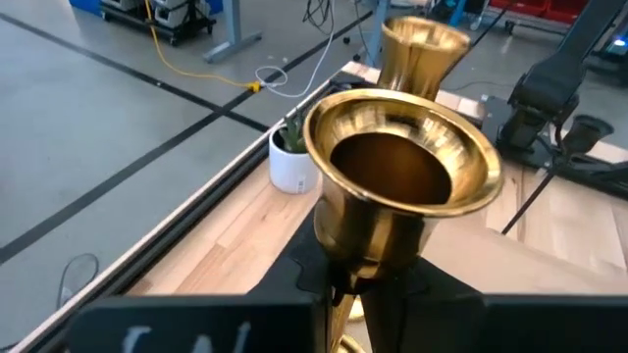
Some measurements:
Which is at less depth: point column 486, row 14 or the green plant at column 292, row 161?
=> Going with the green plant at column 292, row 161.
